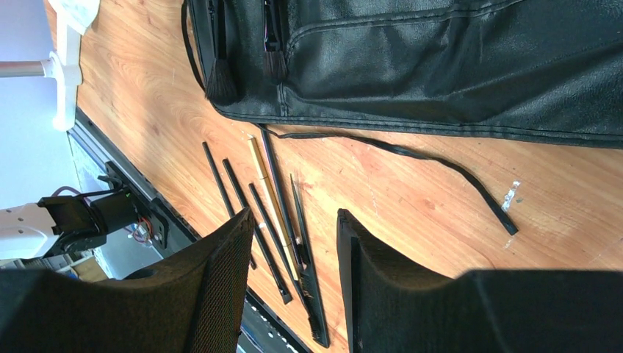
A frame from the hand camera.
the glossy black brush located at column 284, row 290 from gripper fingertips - 9.5in
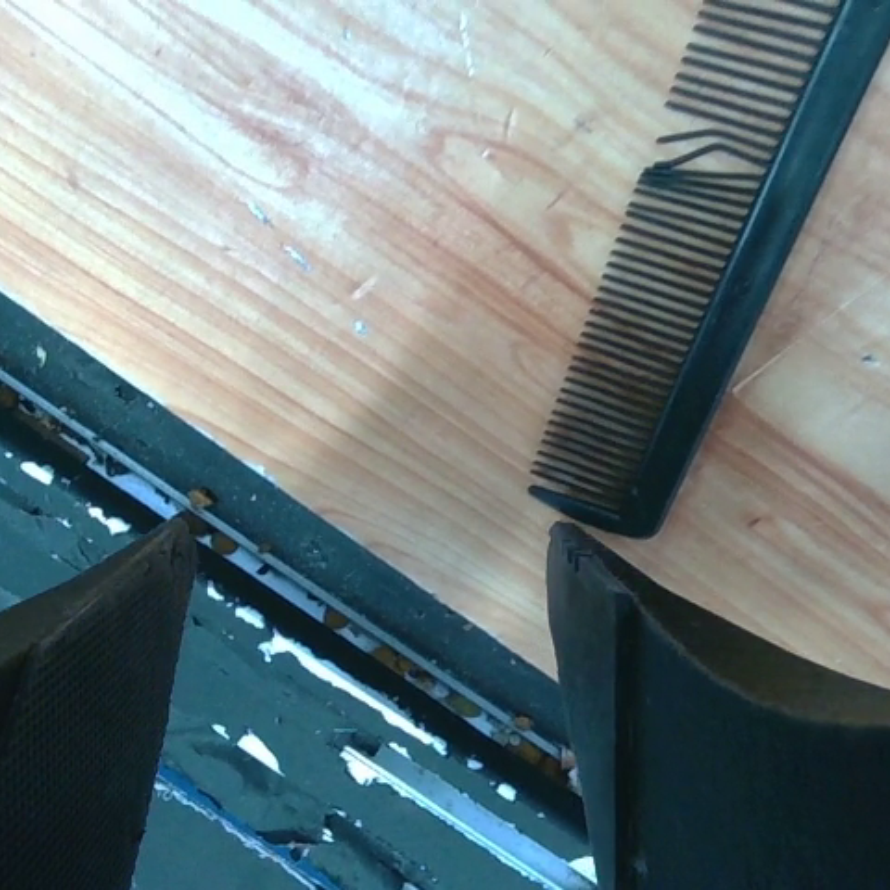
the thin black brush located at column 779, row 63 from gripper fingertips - 4.0in
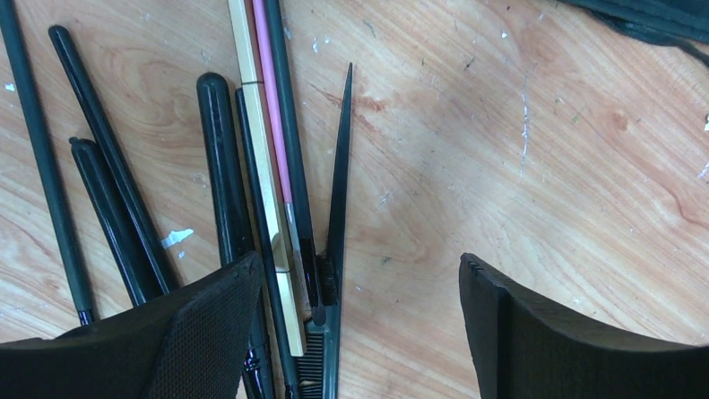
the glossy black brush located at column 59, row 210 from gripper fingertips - 4.6in
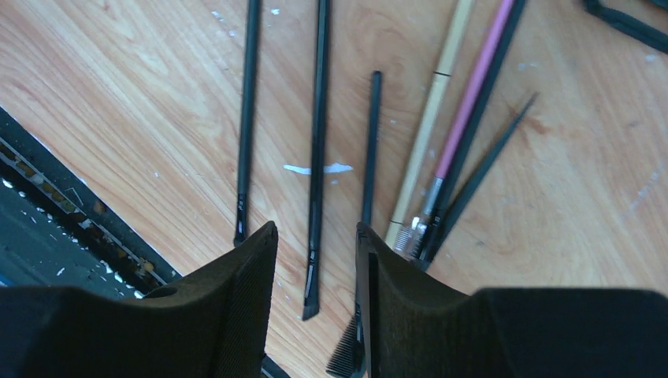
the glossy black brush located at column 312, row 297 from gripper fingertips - 2.8in
